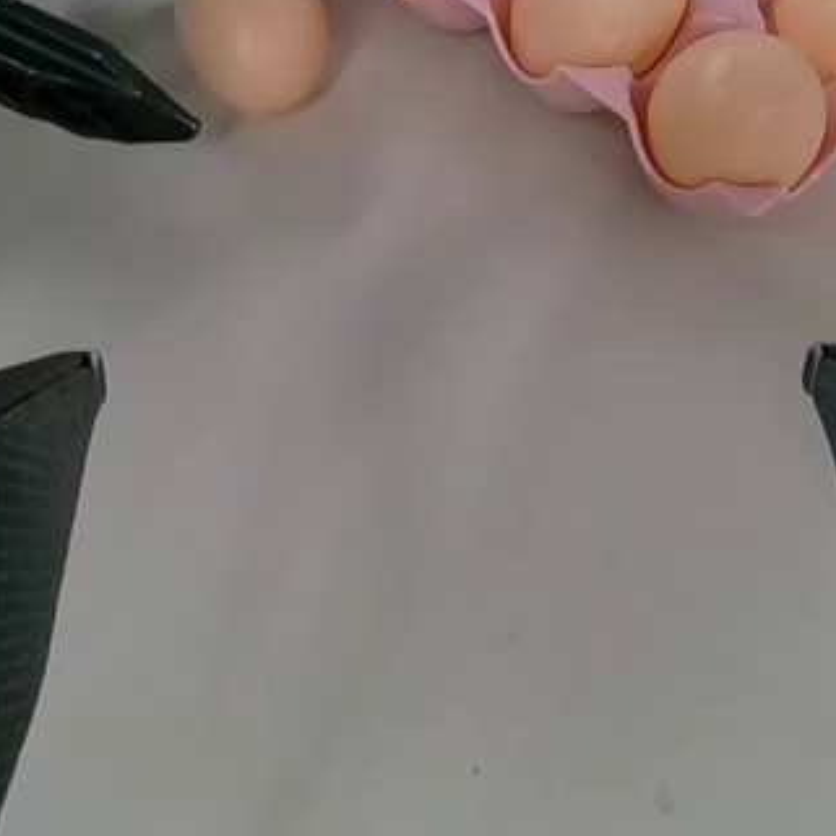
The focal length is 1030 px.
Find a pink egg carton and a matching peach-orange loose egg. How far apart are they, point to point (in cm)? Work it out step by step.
Pink egg carton: at (561, 82), depth ≈ 25.8 cm
Matching peach-orange loose egg: at (248, 27), depth ≈ 26.2 cm
Offset across the image ≈ 8.0 cm
Depth offset = 26.2 - 25.8 = 0.4 cm
Total distance = √(offset across the image² + depth offset²) = √(8.0² + 0.4²) = 8.0 cm
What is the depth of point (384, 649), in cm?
19.5
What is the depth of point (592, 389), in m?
0.228
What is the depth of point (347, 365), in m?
0.234
